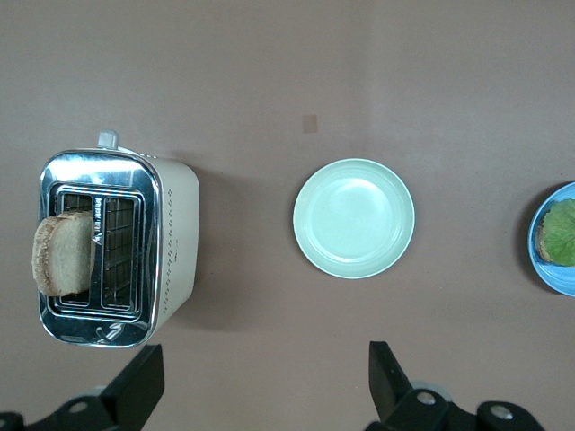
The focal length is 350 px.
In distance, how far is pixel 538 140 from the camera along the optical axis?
1.892ft

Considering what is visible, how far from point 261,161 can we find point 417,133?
0.27 m

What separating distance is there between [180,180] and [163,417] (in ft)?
1.49

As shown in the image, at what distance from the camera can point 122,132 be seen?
1.944 feet

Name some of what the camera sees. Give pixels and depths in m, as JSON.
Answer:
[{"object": "toaster", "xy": [172, 242], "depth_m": 0.464}, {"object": "toast", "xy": [61, 255], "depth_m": 0.401}]

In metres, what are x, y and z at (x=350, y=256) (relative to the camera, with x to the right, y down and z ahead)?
(0.103, 0.063, 0.595)

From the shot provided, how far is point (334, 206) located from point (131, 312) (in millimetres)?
343

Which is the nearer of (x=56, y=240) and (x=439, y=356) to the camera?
(x=56, y=240)

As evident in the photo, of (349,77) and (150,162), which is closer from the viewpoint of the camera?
(150,162)

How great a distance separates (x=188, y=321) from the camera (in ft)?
2.04

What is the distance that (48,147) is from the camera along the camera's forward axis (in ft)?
1.96

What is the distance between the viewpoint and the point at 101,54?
0.58 meters

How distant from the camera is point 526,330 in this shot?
609 millimetres

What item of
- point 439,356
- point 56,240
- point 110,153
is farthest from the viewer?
point 439,356

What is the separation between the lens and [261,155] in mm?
591

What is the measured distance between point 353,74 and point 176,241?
38.8 centimetres

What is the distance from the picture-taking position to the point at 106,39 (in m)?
0.58

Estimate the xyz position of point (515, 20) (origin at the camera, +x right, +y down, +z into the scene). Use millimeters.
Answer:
(364, -323, 560)
